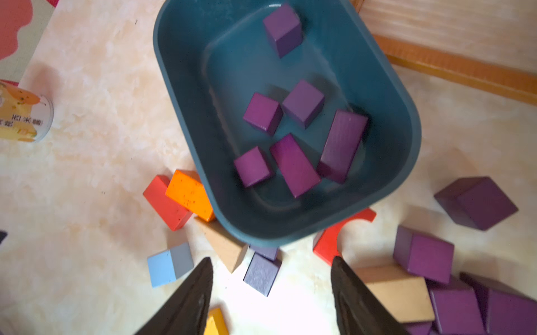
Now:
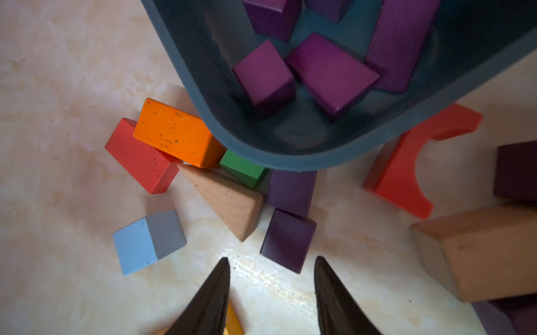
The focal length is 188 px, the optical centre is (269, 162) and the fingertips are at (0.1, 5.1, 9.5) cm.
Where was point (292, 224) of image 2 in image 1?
[265, 264]
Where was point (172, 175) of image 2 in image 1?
[188, 217]
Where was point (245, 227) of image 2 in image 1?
[234, 264]
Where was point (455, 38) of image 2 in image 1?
[373, 156]
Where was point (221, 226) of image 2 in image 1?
[218, 258]
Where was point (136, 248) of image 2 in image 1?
[162, 271]
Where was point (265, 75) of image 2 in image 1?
[253, 170]
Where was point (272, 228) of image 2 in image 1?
[252, 265]
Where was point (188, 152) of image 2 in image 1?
[201, 210]
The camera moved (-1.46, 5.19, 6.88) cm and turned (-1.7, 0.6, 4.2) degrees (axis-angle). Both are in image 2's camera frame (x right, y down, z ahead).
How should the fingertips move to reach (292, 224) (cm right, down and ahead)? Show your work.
Same point in image 1: (265, 264)
Lens distortion: small, but non-square pixels can throw off triangulation
Estimated depth ≈ 12.3 cm
Right of the camera ≈ 1.5 cm
Down from the camera ≈ 3.8 cm
Offset = (right, down, depth) − fingertips = (1.5, 3.8, 12.3) − (0.1, 5.1, 9.5) = (1.4, -1.3, 2.8) cm
Is that point where the fingertips would close? no
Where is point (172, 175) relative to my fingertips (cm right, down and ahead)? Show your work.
Same point in image 1: (188, 217)
Lens distortion: small, but non-square pixels can throw off triangulation
Estimated depth ≈ 15.5 cm
Right of the camera = (x − centre x) × depth ÷ focal length = (172 − 269) × 15.5 ÷ 188 = -8.0 cm
Down from the camera = (y − centre y) × depth ÷ focal length = (175 − 162) × 15.5 ÷ 188 = 1.1 cm
Offset = (right, down, depth) − fingertips = (-8.0, 1.1, 15.5) − (0.1, 5.1, 9.5) = (-8.1, -4.0, 6.0) cm
Is that point where the fingertips would close? no
